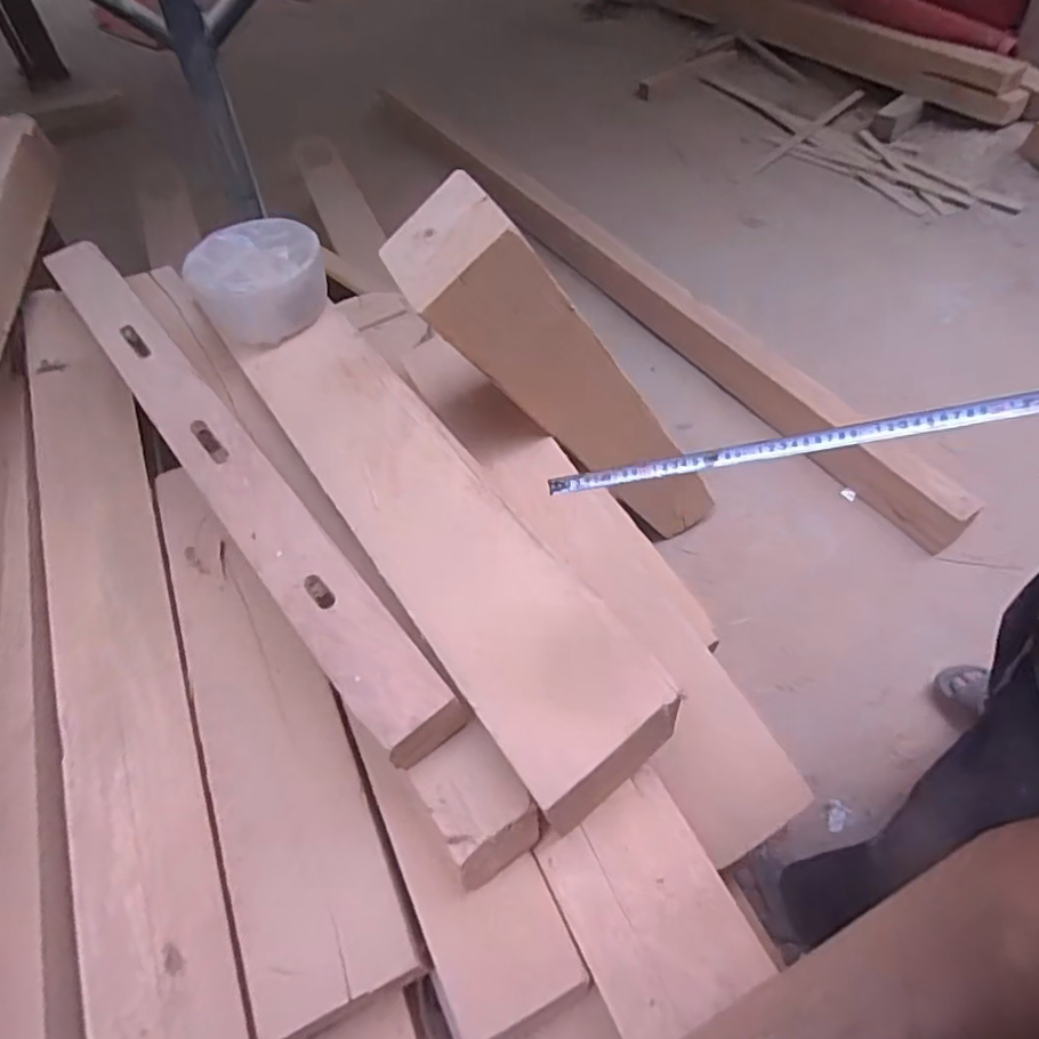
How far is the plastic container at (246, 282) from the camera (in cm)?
86.5
